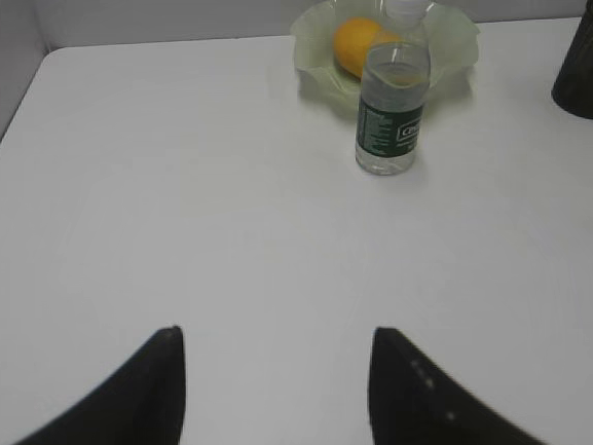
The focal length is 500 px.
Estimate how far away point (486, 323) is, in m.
0.386
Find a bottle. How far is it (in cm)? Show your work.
Position in the image: (398, 66)
Edge pixels: (362, 83), (426, 89)
Apparent size = sqrt((426 - 362)^2 + (89 - 83)^2) = 64 px
Physical size ≈ 5.5 cm
Depth = focal length * physical size / apparent size = 500 * 5.5 / 64 = 43.0 cm
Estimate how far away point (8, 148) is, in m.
0.564
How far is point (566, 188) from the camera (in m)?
0.475
